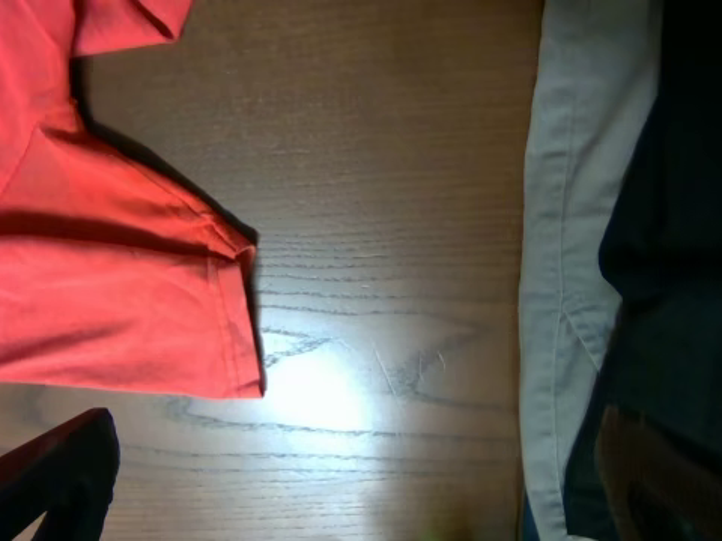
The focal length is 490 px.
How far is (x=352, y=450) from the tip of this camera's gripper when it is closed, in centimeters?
22.2

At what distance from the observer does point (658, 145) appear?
0.723 ft

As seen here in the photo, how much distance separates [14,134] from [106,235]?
68mm

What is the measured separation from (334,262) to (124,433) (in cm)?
17.5

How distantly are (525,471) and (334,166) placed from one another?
0.20 m

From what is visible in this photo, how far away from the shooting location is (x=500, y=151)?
0.25m

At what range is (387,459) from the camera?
0.30 meters

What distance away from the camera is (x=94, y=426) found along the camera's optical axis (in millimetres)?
87

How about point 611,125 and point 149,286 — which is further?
point 149,286

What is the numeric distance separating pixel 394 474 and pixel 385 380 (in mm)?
66

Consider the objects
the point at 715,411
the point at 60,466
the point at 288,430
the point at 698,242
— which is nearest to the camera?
the point at 60,466

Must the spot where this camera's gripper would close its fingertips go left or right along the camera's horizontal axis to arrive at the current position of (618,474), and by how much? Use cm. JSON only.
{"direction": "right", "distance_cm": 4.8}

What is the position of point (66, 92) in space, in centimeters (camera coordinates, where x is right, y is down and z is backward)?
(-15.0, -9.1, -24.3)

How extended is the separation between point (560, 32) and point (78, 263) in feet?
0.91

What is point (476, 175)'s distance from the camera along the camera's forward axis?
0.834 feet

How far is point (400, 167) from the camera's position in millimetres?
254

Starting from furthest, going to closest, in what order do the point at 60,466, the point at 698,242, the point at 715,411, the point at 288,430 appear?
the point at 288,430 → the point at 715,411 → the point at 698,242 → the point at 60,466

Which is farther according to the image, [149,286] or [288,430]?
[288,430]

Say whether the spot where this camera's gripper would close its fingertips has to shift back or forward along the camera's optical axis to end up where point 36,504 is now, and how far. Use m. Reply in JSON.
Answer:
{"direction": "back", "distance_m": 0.023}

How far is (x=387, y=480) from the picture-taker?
1.015ft

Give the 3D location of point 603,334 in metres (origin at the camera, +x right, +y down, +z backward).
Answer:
(0.121, 0.032, -0.244)

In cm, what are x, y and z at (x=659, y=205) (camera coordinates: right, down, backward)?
(13.5, -2.9, -22.0)

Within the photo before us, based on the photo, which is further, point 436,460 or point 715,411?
point 436,460

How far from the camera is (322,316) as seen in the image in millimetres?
278

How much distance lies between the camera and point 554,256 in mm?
246

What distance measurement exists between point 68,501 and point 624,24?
272mm

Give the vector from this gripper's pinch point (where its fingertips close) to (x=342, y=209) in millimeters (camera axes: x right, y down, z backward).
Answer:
(-8, -67, -166)
